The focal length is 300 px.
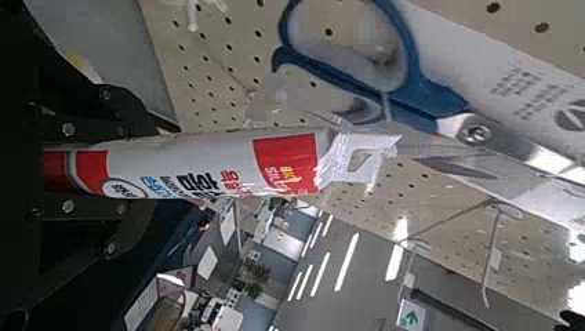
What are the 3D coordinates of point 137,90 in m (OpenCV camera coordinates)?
(-0.263, -0.132, 0.499)

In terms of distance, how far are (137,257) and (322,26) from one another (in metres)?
1.481

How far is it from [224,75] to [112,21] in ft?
0.603

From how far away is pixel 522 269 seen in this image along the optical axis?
0.408 metres

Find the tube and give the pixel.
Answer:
(207,166)

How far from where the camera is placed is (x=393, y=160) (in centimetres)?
31.9

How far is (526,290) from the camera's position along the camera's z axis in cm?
45.7

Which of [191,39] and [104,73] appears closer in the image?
[191,39]

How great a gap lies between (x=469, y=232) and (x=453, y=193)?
0.309ft

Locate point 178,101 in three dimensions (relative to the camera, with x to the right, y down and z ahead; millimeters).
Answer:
(-159, -93, 409)

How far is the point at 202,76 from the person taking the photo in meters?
0.337

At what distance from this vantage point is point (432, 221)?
395 mm

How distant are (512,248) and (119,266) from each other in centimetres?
149.6

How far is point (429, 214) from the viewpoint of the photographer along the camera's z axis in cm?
38.4

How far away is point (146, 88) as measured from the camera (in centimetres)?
48.1

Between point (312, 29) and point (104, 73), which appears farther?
point (104, 73)

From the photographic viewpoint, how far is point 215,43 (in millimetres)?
285
